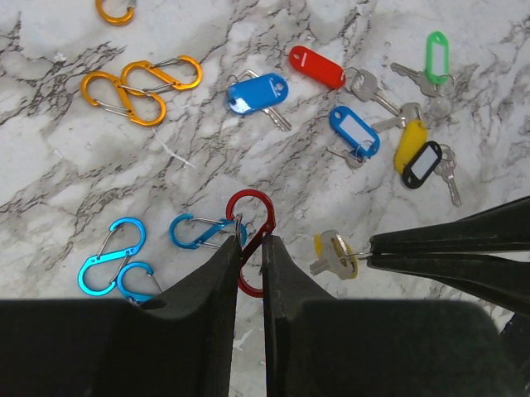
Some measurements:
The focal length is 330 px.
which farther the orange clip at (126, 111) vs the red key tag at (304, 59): The red key tag.
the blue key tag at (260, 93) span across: 22 millimeters.
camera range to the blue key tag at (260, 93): 229 millimeters.
